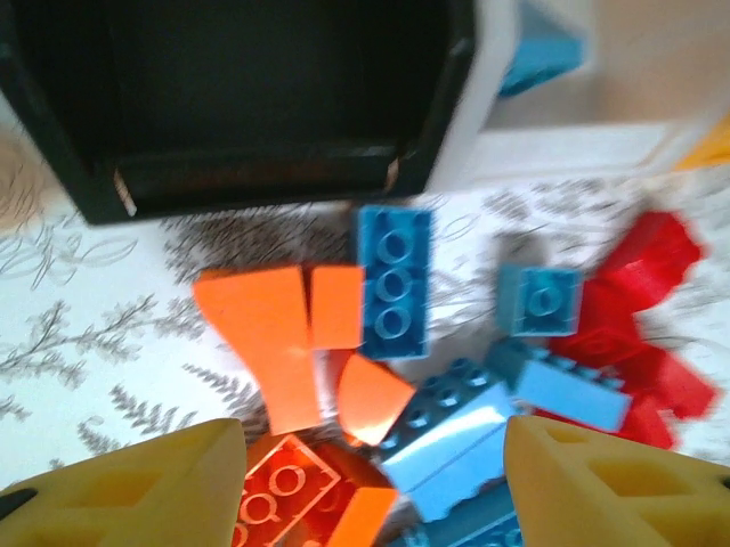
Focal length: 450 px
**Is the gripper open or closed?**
The gripper is open, with a wide gap between its two yellow fingers.

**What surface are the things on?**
They are on a white surface printed with grey leaf and plant patterns.

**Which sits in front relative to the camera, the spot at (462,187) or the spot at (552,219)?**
spot at (462,187)

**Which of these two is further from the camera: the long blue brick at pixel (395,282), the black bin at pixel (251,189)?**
long blue brick

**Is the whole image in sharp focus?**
No, the image is rather soft, and the right side is especially blurry.

